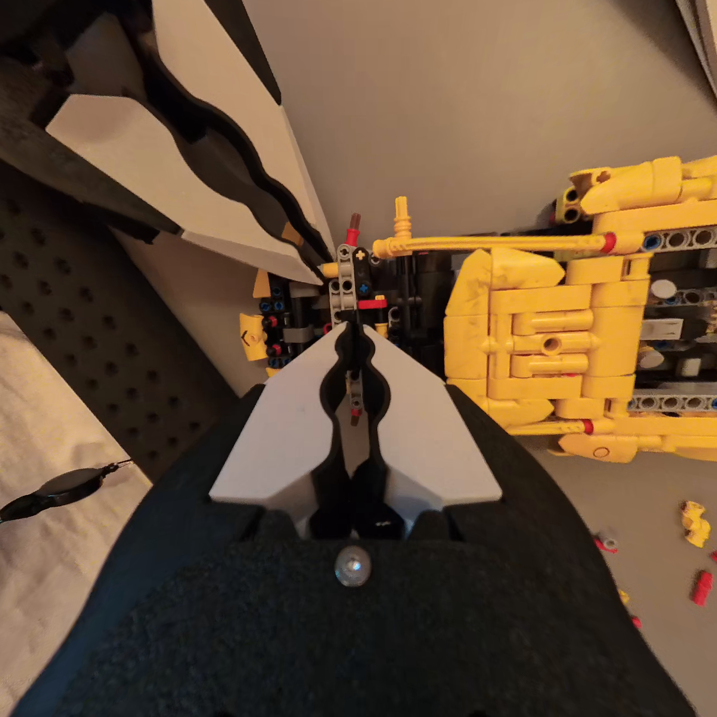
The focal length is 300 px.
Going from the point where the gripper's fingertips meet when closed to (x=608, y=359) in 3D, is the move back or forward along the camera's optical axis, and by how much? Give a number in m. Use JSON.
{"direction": "back", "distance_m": 0.049}

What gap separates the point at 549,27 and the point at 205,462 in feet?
0.71

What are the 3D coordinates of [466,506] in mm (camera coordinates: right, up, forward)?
(22, -31, 62)

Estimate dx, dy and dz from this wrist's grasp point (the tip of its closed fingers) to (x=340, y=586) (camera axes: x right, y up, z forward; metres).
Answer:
(-0.002, -0.051, -0.105)

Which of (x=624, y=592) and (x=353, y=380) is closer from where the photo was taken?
(x=353, y=380)

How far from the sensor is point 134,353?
0.638 feet

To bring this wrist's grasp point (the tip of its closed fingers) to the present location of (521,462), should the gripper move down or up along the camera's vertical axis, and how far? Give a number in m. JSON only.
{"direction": "down", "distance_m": 0.040}

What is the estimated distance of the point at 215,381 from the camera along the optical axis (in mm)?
204

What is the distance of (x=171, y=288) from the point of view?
200mm

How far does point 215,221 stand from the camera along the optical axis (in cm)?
11.4

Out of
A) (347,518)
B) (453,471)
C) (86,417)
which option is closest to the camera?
(453,471)

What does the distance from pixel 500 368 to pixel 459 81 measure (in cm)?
14.0

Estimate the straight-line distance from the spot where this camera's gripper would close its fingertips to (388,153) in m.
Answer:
0.09

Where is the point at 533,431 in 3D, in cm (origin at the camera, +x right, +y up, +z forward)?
(6.7, -2.8, 11.6)

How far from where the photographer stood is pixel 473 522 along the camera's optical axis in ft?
0.20

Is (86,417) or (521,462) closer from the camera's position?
(521,462)

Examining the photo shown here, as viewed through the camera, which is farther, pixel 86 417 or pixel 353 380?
pixel 86 417

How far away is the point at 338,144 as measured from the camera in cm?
16.0

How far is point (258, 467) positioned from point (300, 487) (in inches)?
0.45

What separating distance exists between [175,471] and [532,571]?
0.245 ft

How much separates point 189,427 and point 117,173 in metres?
0.15

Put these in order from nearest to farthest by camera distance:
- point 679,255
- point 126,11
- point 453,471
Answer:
point 453,471 → point 126,11 → point 679,255

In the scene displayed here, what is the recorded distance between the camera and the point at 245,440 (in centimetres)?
7.7

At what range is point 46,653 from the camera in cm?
17.6

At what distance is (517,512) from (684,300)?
0.14 m

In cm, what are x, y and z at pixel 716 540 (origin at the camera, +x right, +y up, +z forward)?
(21.2, -10.8, 17.8)

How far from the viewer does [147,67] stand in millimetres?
106
